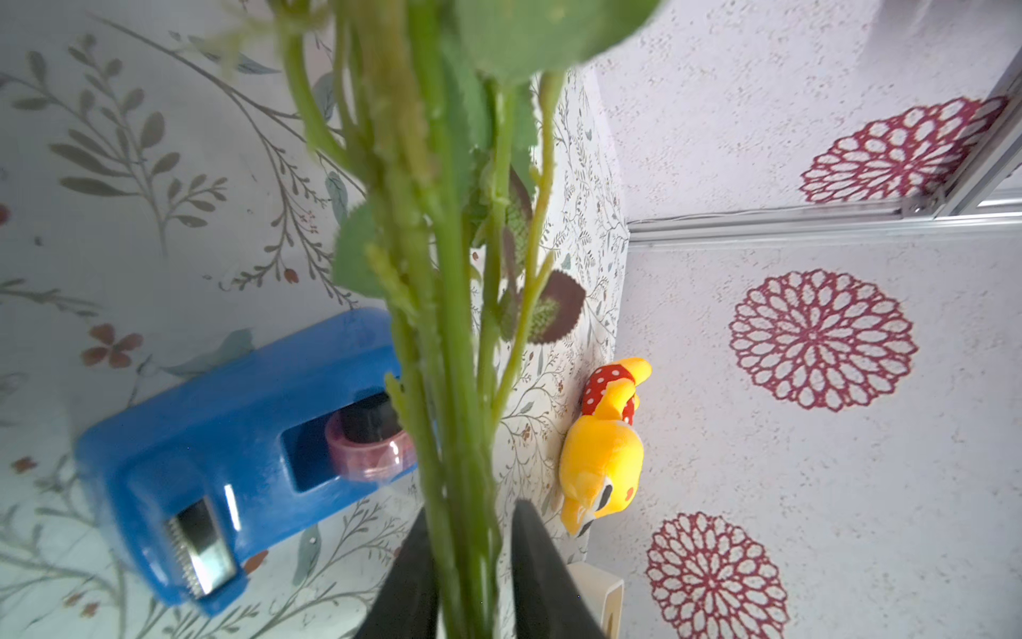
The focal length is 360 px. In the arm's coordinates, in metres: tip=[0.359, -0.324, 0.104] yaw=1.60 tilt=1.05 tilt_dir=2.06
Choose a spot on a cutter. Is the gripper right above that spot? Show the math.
Cutter: pixel (199, 549)
Going straight down, the gripper lands at: (369, 471)
Offset right in the picture ~ -0.044 m
Offset up in the picture ~ -0.003 m
Picture right, in the arm's axes = (cos(yaw), sin(yaw)) = (cos(1.60), sin(1.60)) = (-0.029, 1.000)
Picture up, in the arm's axes = (-sin(yaw), cos(yaw)) = (-1.000, -0.029)
Move = offset right * picture right + offset up * picture up = -0.044 * (-0.029, 1.000) + (-0.003) * (-1.000, -0.029) = (0.004, -0.044) m
Target = tip + move = (0.359, -0.324) + (0.004, -0.044) = (0.363, -0.368) m
Length of the move = sqrt(0.004**2 + (-0.044)**2) = 0.044 m
Lined up (within 0.02 m)? 0.044 >= 0.02, so no
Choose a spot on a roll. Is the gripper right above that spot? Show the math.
Roll: pixel (367, 451)
Going straight down, the gripper lands at: (369, 471)
Offset right in the picture ~ 0.000 m
Offset up in the picture ~ 0.007 m
Picture right, in the arm's axes = (cos(yaw), sin(yaw)) = (cos(1.60), sin(1.60)) = (-0.029, 1.000)
Picture up, in the arm's axes = (-sin(yaw), cos(yaw)) = (-1.000, -0.029)
Move = offset right * picture right + offset up * picture up = 0.000 * (-0.029, 1.000) + 0.007 * (-1.000, -0.029) = (-0.007, 0.000) m
Target = tip + move = (0.359, -0.324) + (-0.007, 0.000) = (0.352, -0.324) m
Length of the move = sqrt((-0.007)**2 + 0.000**2) = 0.007 m
Lined up (within 0.02 m)? 0.007 < 0.02, so yes
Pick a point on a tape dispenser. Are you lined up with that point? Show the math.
Tape dispenser: pixel (237, 437)
Going straight down, the gripper lands at: (369, 471)
Offset right in the picture ~ -0.031 m
Offset up in the picture ~ 0.018 m
Picture right, in the arm's axes = (cos(yaw), sin(yaw)) = (cos(1.60), sin(1.60)) = (-0.029, 1.000)
Picture up, in the arm's axes = (-sin(yaw), cos(yaw)) = (-1.000, -0.029)
Move = offset right * picture right + offset up * picture up = -0.031 * (-0.029, 1.000) + 0.018 * (-1.000, -0.029) = (-0.017, -0.032) m
Target = tip + move = (0.359, -0.324) + (-0.017, -0.032) = (0.342, -0.356) m
Length of the move = sqrt((-0.017)**2 + (-0.032)**2) = 0.036 m
Lined up (within 0.02 m)? 0.036 >= 0.02, so no
